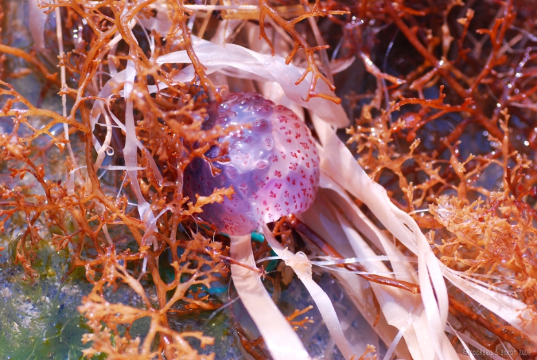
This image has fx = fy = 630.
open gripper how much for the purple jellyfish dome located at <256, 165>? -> I'd put it at 5.2 cm.
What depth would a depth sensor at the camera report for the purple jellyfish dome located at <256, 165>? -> About 23.7 cm from the camera.
